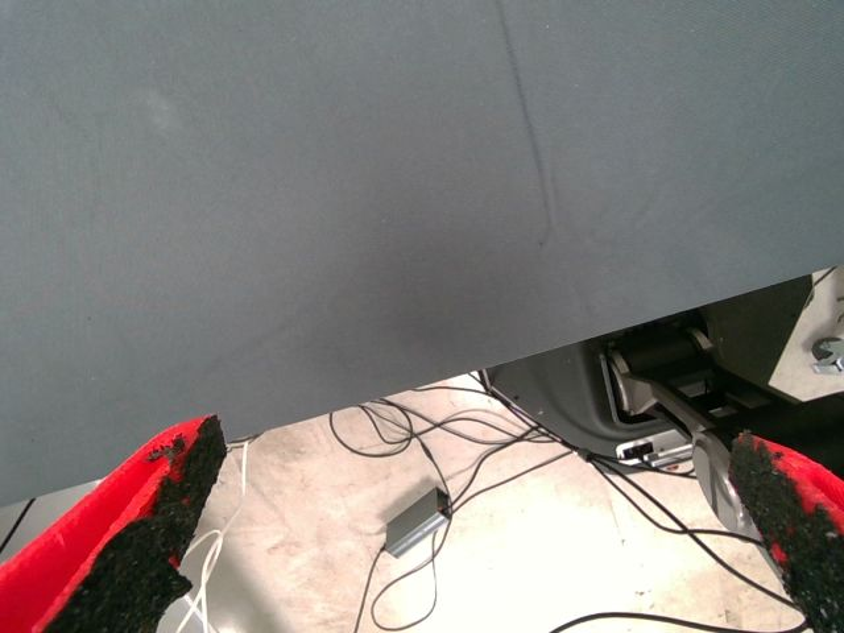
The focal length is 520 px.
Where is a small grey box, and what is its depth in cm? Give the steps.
Pixel: (429, 513)
Opposite edges: (406, 509), (426, 536)
Span in pixels = sqrt((426 - 406)^2 + (536 - 509)^2) = 34 px
Physical span ≈ 10.8 cm
Distance from the camera = focal length * physical span / span in pixels = 520 * 10.8 / 34 = 165.2 cm
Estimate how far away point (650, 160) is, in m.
0.274
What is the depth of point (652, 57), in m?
0.253
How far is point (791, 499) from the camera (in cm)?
8.1
